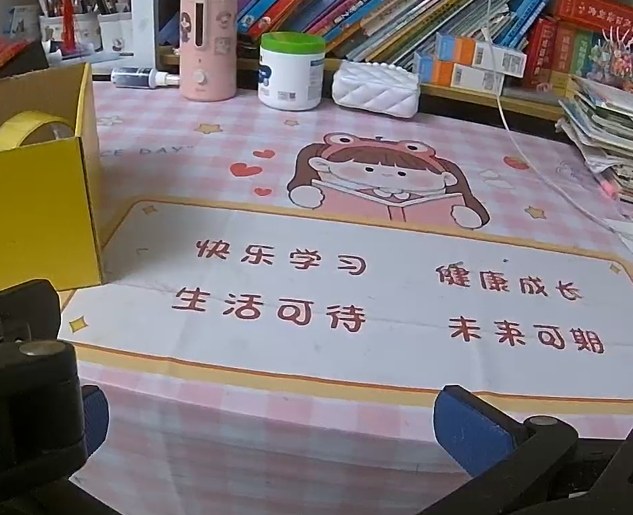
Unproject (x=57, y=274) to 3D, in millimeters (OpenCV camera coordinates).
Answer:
(-186, 12, 331)

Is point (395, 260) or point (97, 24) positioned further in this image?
point (97, 24)

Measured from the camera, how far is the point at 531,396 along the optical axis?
12.26 inches

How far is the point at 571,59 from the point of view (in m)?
0.807

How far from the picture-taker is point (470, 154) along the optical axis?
0.640m

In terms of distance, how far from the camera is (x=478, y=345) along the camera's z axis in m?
0.346

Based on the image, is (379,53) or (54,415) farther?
(379,53)

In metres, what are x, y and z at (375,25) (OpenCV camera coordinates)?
(0.103, -0.383, 0.773)

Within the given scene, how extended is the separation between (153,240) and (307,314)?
0.150m

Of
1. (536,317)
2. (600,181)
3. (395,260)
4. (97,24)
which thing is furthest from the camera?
(97,24)

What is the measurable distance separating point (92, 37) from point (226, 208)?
70.4 centimetres

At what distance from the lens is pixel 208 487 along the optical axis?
1.037ft

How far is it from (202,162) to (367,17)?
0.432 meters

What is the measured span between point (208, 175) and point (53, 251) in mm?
218

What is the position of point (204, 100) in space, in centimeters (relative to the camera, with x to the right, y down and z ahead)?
(-15.9, -22.9, 69.8)

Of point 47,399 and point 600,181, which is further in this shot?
point 600,181

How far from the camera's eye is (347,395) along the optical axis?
0.299 m

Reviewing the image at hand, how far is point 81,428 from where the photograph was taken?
0.064m

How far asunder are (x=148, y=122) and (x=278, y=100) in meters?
0.182

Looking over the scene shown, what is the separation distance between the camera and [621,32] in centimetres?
70.7

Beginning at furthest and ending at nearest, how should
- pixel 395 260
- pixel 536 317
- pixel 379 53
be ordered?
1. pixel 379 53
2. pixel 395 260
3. pixel 536 317

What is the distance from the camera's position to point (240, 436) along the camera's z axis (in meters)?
0.288

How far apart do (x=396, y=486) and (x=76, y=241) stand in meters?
0.270
